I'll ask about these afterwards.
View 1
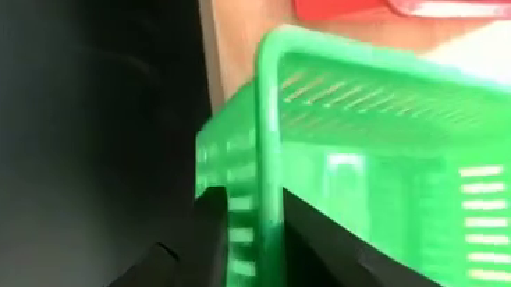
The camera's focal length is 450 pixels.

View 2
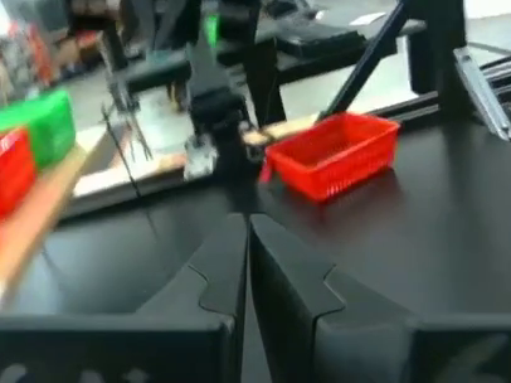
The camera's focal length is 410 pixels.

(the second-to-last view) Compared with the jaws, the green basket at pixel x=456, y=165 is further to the right in the image.
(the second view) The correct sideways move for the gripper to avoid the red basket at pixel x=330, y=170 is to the left.
